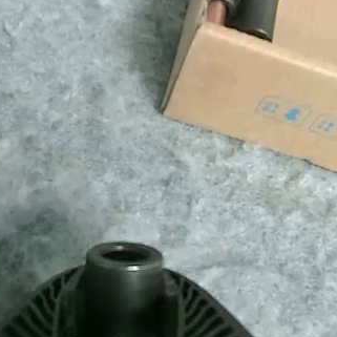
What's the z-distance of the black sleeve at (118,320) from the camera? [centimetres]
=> 11.0 cm
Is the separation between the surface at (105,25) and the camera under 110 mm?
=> no
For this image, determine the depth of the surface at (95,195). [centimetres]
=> 18.0 cm
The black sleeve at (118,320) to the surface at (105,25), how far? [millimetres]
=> 151 mm
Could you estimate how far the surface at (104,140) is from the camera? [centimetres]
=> 19.3 cm
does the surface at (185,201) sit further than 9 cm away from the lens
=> yes
